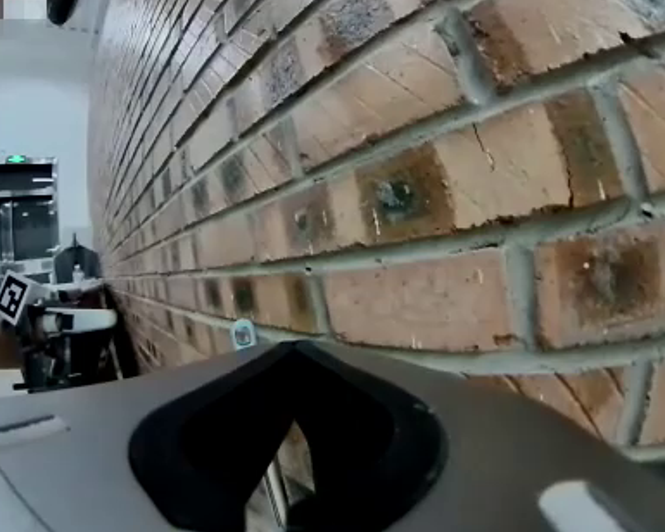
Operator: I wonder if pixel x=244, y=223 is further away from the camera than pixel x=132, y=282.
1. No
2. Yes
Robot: 1
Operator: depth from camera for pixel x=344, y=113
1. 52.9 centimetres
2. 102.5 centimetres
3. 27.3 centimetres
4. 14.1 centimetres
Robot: 4
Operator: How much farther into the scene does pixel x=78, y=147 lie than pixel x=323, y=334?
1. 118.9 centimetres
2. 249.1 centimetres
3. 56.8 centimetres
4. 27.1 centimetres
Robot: 2
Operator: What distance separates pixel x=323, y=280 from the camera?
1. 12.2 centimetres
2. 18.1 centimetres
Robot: 2
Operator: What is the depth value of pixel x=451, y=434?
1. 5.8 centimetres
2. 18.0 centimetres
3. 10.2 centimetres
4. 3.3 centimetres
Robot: 1
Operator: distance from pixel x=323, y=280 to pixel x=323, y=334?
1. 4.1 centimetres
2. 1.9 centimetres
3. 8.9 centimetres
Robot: 1
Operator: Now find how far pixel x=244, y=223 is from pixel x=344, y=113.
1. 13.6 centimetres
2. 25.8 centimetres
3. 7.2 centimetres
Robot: 1
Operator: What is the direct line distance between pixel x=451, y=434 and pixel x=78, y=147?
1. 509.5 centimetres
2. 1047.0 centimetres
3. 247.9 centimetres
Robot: 1
